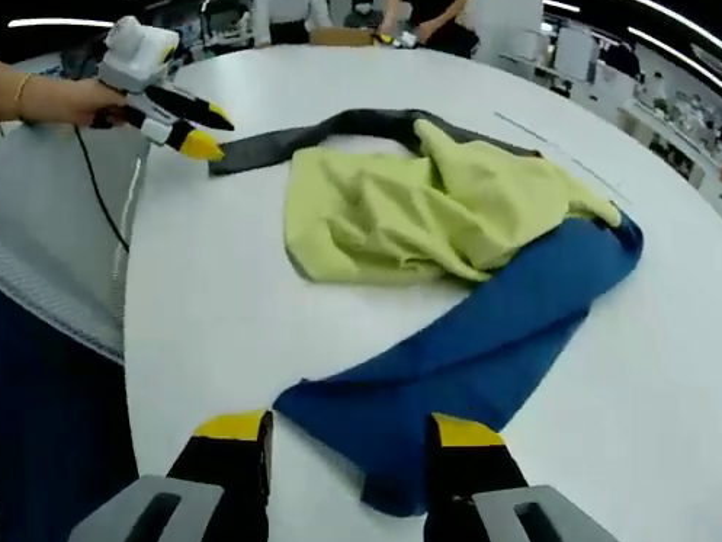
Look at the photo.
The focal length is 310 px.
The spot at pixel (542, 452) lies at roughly 4.7 in from the camera.
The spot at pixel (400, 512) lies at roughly 4.0 in from the camera.
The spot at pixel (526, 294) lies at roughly 6.7 in from the camera.
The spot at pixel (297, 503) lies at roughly 4.1 in from the camera.
